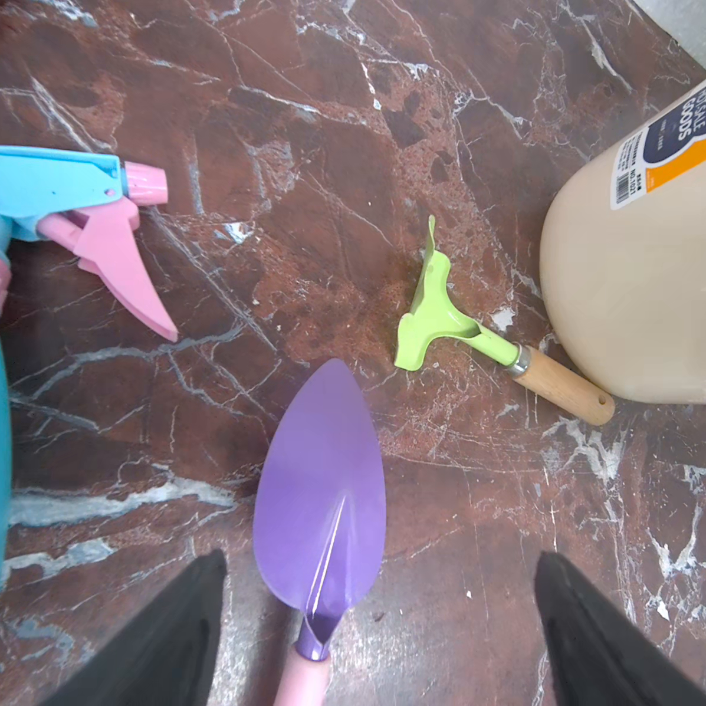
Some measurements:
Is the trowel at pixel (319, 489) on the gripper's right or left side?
left

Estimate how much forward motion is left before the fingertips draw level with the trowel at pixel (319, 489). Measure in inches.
2.4 in

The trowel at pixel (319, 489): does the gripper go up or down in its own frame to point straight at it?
down

